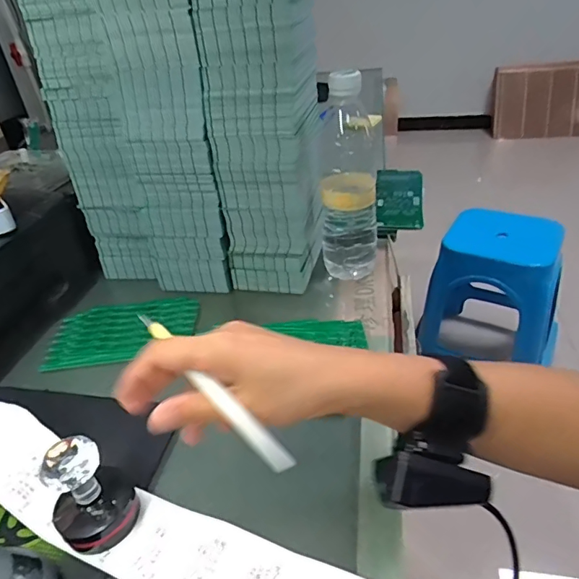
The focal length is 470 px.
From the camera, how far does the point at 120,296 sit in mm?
628

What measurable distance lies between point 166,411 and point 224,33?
326mm

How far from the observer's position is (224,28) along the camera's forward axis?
413mm

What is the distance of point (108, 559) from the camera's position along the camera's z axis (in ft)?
1.04

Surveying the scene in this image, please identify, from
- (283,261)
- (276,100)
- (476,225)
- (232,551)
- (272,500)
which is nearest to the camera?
(232,551)

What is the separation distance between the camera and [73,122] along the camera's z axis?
1.676 feet

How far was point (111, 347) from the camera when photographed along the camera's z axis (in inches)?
19.82

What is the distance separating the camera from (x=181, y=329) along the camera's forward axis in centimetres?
51.1

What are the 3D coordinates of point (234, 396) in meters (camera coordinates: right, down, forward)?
(-0.033, 0.063, 0.279)

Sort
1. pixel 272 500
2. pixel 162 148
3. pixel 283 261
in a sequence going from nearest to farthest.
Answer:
pixel 272 500 → pixel 162 148 → pixel 283 261

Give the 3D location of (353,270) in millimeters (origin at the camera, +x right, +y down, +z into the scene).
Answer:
(78, -23, 578)

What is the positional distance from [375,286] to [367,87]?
1196mm

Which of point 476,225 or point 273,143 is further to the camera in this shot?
point 476,225

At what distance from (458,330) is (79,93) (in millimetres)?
1373

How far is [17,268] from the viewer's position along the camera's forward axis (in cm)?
49.0

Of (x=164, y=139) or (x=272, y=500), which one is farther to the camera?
(x=164, y=139)

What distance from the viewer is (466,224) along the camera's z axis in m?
1.26

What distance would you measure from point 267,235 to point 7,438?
30.8 cm

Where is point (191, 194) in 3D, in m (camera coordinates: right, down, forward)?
(-0.105, -0.102, 0.508)

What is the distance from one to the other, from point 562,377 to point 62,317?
1.683 ft

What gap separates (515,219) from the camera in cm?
125.3

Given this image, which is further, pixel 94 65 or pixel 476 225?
pixel 476 225

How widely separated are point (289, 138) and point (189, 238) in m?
0.17
